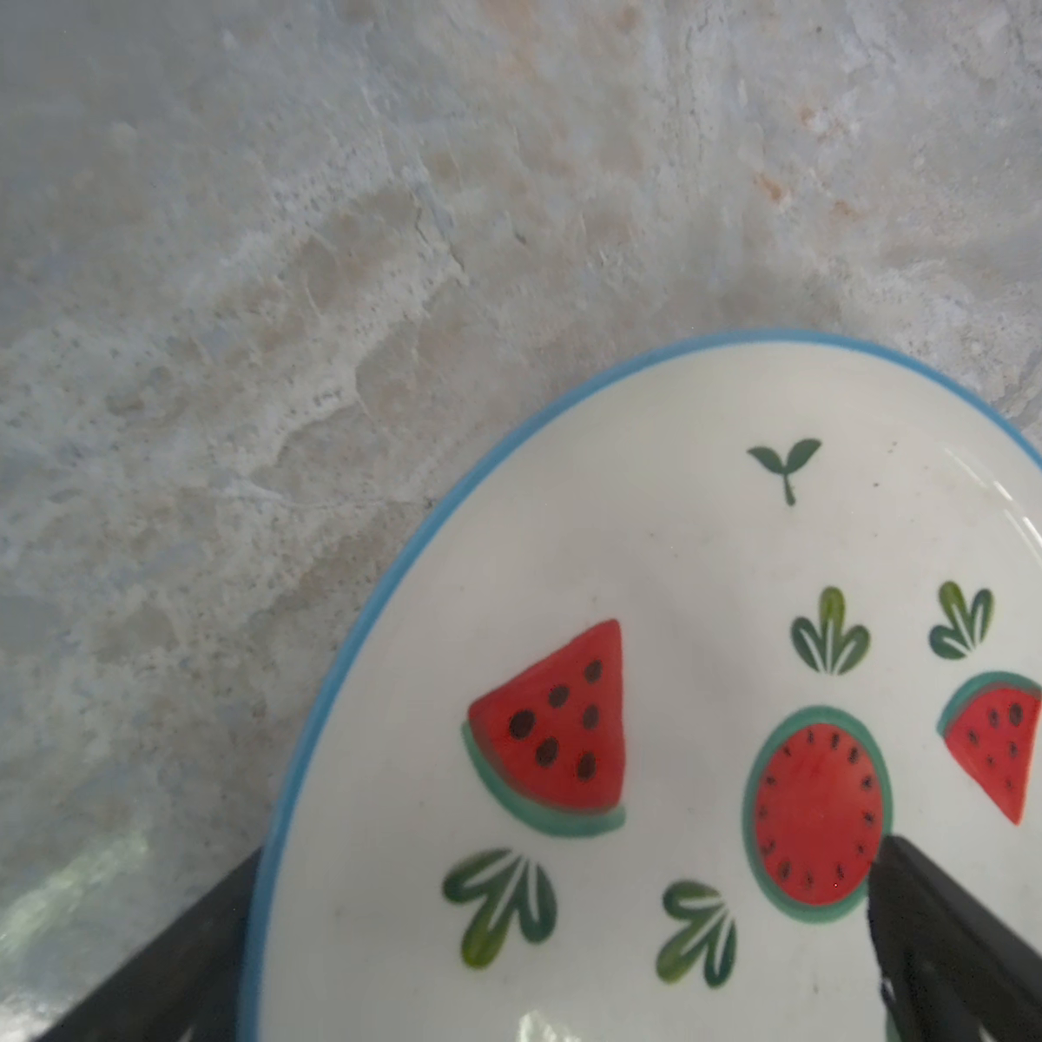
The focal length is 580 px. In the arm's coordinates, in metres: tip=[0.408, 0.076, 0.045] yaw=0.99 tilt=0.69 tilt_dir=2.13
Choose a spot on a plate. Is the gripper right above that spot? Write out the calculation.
Plate: at (754, 627)
Going straight down, the gripper lands at: (560, 845)
Gap right in the picture: about 0.042 m
Gap up in the picture: about 0.036 m
Picture right, in the arm's axes = (cos(yaw), sin(yaw)) = (cos(0.99), sin(0.99)) = (0.549, 0.836)
Picture up, in the arm's axes = (-sin(yaw), cos(yaw)) = (-0.836, 0.549)
Move = gap right * picture right + gap up * picture up = 0.042 * (0.549, 0.836) + 0.036 * (-0.836, 0.549) = (-0.007, 0.055) m
New position = tip + move = (0.408, 0.076) + (-0.007, 0.055) = (0.401, 0.131) m
Length of the move = sqrt((-0.007)^2 + 0.055^2) = 0.055 m
Lined up (within 0.02 m)? 0.055 >= 0.02, so no
